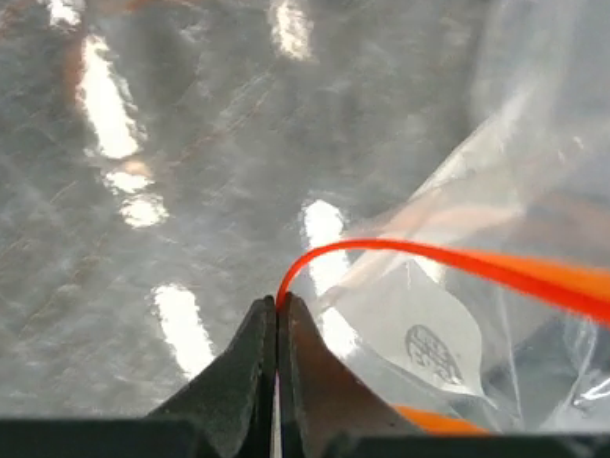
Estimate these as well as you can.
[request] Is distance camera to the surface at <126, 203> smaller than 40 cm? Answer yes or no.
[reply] yes
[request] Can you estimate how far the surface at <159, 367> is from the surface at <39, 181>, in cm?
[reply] approximately 9.0 cm
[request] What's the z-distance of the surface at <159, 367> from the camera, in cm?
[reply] approximately 22.7 cm
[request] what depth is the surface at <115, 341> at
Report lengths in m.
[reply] approximately 0.208 m
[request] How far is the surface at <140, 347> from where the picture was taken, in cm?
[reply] approximately 21.7 cm
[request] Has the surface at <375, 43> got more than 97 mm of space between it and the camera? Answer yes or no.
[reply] yes
